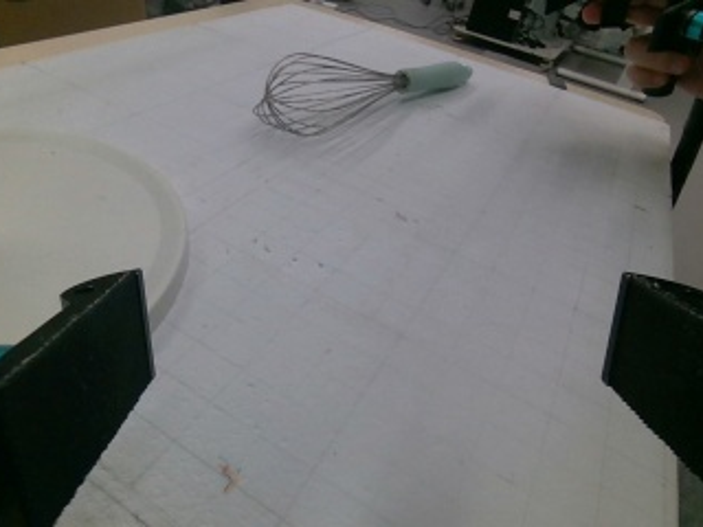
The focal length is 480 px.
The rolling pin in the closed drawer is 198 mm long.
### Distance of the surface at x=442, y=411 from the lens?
~0.195 m

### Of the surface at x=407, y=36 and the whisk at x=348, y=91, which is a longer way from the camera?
the surface at x=407, y=36

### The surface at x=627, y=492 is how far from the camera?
~0.183 m

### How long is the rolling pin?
The rolling pin is 198 mm long.

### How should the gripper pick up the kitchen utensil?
Grip it by its solid handle rather than the thin wires, which could bend.

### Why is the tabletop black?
It isn't black; it's white.

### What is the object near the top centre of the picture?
It is a wire whisk.

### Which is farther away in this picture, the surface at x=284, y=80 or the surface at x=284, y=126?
the surface at x=284, y=80

